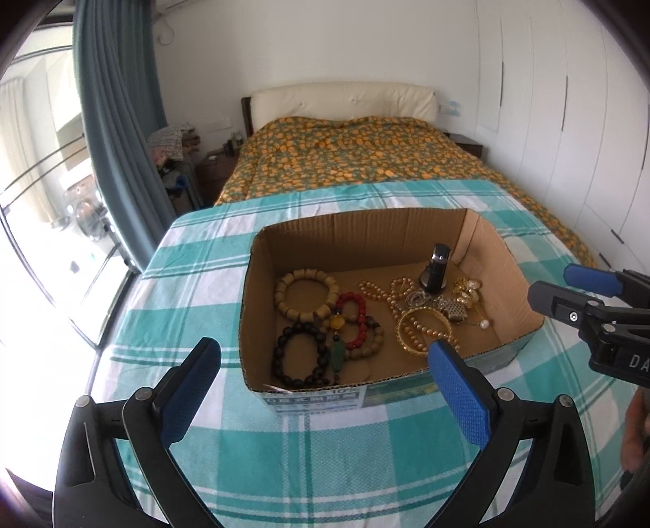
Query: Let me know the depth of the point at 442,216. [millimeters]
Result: around 306 mm
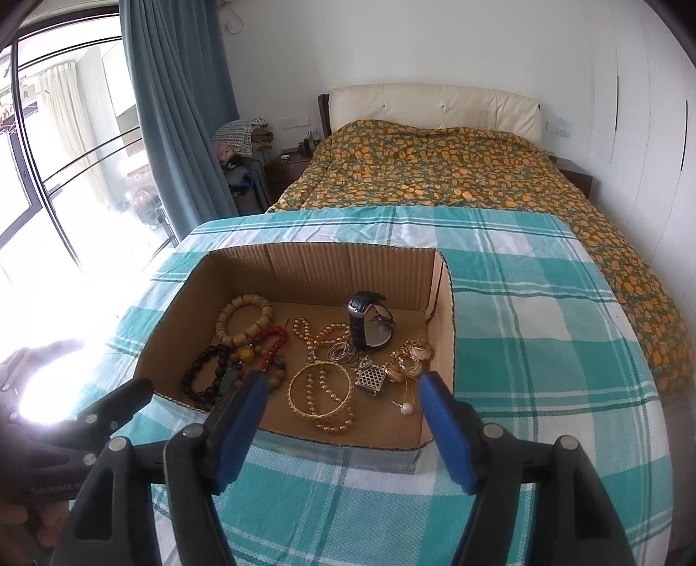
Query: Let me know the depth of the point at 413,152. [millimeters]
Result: around 1635 mm
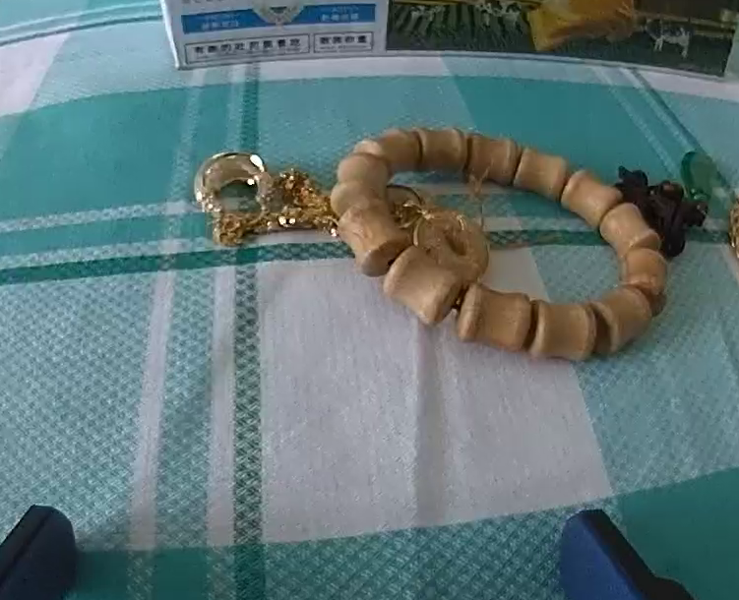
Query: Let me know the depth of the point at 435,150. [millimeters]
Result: around 172 mm
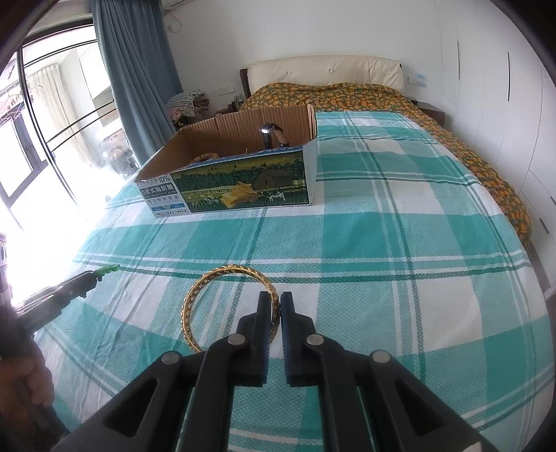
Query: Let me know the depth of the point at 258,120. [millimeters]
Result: around 375 mm
